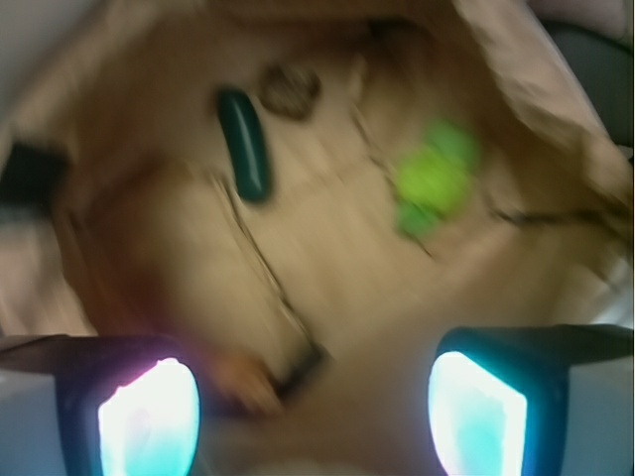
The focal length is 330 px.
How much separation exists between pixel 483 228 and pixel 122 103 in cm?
23.8

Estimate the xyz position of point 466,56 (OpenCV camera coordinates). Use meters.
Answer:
(0.105, -0.118, 0.198)

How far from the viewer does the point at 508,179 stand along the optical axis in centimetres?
21.2

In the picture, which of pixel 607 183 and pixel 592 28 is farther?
pixel 592 28

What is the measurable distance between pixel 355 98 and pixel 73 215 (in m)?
0.194

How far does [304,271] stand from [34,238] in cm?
14.9

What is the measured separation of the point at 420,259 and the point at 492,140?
0.092 metres

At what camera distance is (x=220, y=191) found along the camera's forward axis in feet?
0.714

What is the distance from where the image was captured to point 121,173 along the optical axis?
0.675 feet

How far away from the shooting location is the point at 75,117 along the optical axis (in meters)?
0.158

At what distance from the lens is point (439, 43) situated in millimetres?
204

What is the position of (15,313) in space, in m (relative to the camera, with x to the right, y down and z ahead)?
(-0.109, 0.027, 0.115)

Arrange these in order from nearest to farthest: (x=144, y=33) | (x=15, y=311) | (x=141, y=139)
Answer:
1. (x=15, y=311)
2. (x=144, y=33)
3. (x=141, y=139)

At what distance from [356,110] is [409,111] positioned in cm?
3.8

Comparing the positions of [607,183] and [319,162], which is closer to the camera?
[607,183]

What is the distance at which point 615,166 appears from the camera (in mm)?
117

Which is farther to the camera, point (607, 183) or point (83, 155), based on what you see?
point (83, 155)

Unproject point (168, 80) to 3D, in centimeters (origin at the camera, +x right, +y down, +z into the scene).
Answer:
(-7.9, -9.6, 18.8)

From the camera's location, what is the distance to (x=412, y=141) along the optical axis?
8.76 inches

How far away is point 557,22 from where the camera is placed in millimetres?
243

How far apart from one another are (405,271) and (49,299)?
0.653 ft

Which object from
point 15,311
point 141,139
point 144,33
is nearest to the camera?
point 15,311

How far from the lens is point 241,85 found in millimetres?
211
